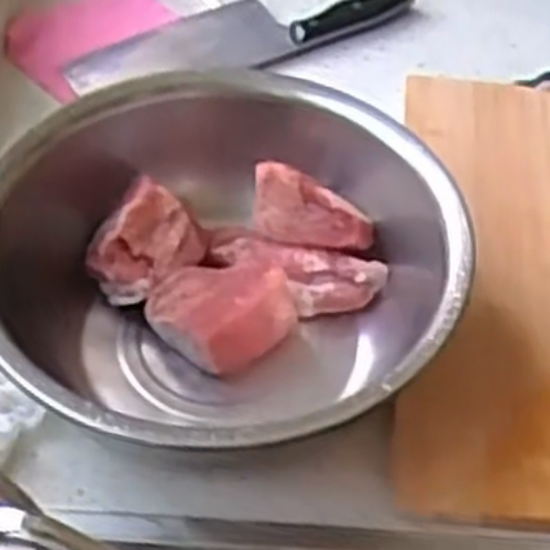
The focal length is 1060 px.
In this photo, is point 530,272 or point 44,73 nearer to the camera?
point 530,272

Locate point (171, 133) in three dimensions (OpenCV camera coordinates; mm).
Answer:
(-67, -92, 692)

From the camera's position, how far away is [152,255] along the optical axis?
657mm

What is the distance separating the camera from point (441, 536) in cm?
57.8

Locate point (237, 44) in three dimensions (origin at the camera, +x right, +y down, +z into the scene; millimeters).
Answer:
(-30, -188, 861)

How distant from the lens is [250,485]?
60.3 cm

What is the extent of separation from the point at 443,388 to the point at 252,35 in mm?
376

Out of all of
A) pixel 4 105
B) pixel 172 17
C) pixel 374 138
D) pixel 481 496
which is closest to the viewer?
pixel 481 496

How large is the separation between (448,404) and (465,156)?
207 mm

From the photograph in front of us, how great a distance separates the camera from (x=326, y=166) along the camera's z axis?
2.277ft

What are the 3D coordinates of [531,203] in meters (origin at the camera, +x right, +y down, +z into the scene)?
(0.177, -0.049, 0.721)

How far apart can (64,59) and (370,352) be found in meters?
0.38

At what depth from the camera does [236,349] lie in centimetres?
62.9

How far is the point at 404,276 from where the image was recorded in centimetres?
68.1

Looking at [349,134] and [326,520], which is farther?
[349,134]

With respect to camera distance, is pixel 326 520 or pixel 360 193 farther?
pixel 360 193

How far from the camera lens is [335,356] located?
67.0 centimetres

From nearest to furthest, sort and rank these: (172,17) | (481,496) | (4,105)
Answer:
(481,496) → (4,105) → (172,17)

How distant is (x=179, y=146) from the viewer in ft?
2.28

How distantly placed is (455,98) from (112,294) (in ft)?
1.00

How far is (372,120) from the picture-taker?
660 mm

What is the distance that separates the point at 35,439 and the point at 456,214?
0.27m

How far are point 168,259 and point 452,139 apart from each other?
0.24 m
